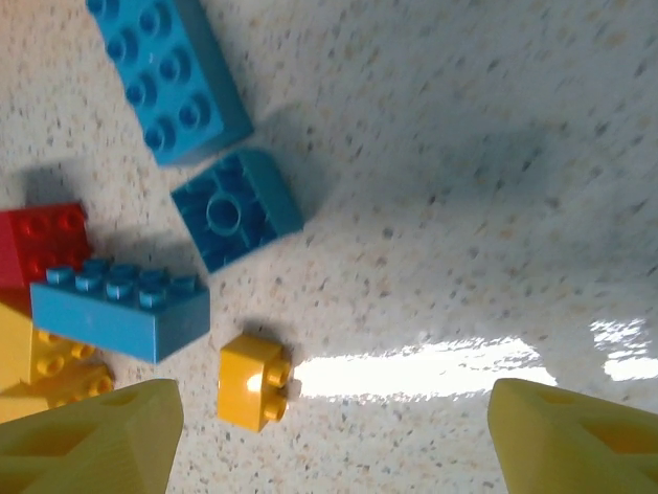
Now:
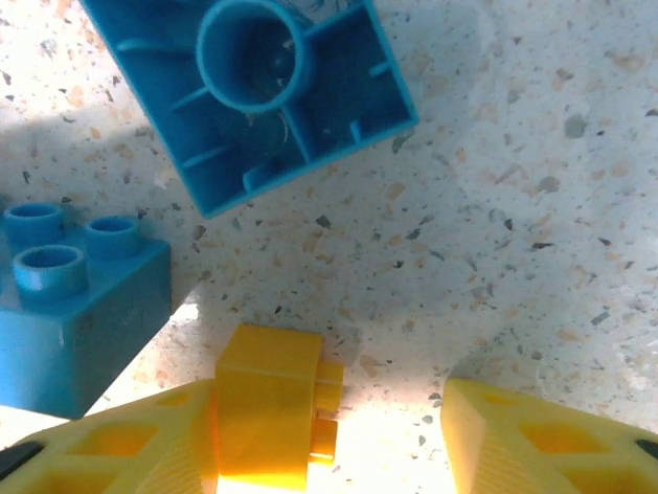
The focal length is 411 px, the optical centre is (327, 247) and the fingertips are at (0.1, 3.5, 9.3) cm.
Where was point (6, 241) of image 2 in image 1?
[138, 285]
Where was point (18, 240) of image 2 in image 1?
[143, 284]
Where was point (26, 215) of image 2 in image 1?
[147, 274]
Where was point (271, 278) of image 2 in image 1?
[256, 310]
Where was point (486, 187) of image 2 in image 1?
[352, 263]
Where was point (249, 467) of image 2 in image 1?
[232, 413]
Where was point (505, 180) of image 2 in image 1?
[360, 259]
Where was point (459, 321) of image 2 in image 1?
[351, 337]
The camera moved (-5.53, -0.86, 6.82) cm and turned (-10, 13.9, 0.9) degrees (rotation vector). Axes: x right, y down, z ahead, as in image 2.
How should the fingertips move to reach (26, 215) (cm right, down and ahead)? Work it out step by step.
In image 1: (147, 274)
Lens distortion: small, but the parallax is too slight for a reliable depth
Estimated depth: about 8.0 cm
Right of the camera = (x - centre x) * depth / focal length = (26 - 327) * 8.0 / 411 = -5.9 cm
Down from the camera = (y - centre y) * depth / focal length = (215 - 247) * 8.0 / 411 = -0.6 cm
Offset = (right, down, depth) - fingertips = (-5.9, -0.6, 8.0) - (0.1, 3.5, 9.3) = (-6.0, -4.1, -1.3) cm
Between the fingers? no
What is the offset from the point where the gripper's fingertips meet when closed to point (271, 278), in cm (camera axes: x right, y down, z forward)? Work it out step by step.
In image 1: (256, 310)
Lens distortion: small
Corrected for the turn = (256, 310) rotated by (10, -13.9, -0.9) degrees = (148, 241)
Disparity in x = 148 - 271 = -123 px
Pixels from centre = 148 - 327 = -179 px
Depth = (focal length * move right - pixels from centre * move ahead) / disparity = (411 * (-5.53) - (-179) * 6.82) / (-123) = (-2272.83 - (-1220.78)) / (-123) = -1052.05 / (-123) = 8.6 cm
Right of the camera = (x - centre x) * depth / focal length = (271 - 327) * 8.6 / 411 = -1.2 cm
Down from the camera = (y - centre y) * depth / focal length = (278 - 247) * 8.6 / 411 = 0.6 cm
Offset = (right, down, depth) - fingertips = (-1.2, 0.6, 8.6) - (0.1, 3.5, 9.3) = (-1.3, -2.9, -0.7) cm
Between the fingers? no
